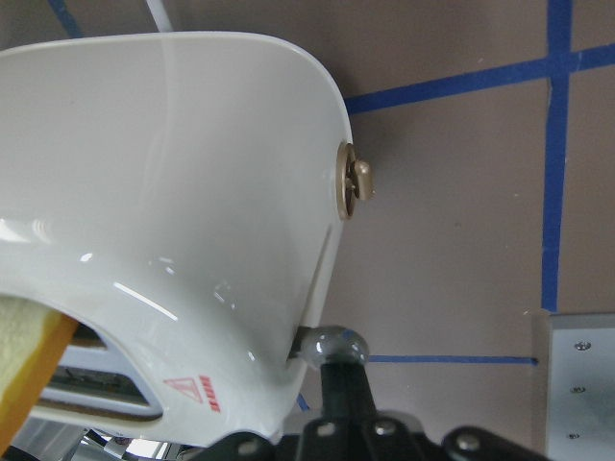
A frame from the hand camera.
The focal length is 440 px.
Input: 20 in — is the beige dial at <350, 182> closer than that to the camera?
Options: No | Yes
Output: Yes
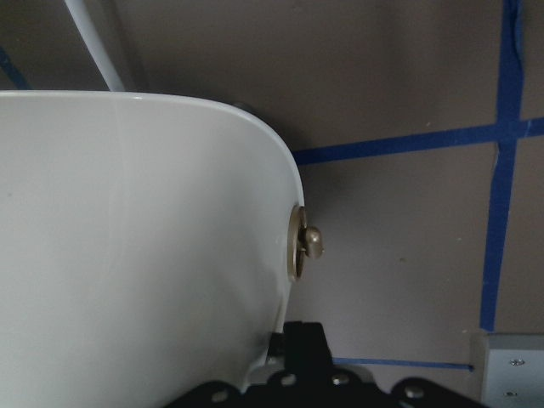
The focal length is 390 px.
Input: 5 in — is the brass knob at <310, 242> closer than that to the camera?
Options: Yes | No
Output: No
